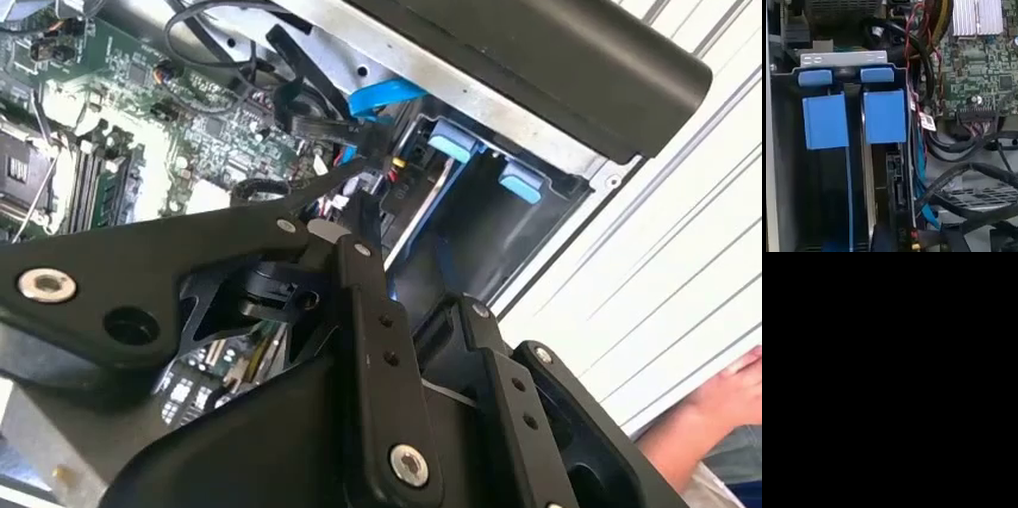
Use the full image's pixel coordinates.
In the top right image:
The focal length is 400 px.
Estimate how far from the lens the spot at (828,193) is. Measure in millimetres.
The depth is 331 mm.
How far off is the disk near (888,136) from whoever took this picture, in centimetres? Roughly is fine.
Around 20 cm.
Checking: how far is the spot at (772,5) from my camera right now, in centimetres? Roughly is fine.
Around 21 cm.
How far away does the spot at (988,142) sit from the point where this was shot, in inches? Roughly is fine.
Estimated at 14 in.
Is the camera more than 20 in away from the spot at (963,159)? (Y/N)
N
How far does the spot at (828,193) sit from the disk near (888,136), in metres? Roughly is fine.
~0.15 m
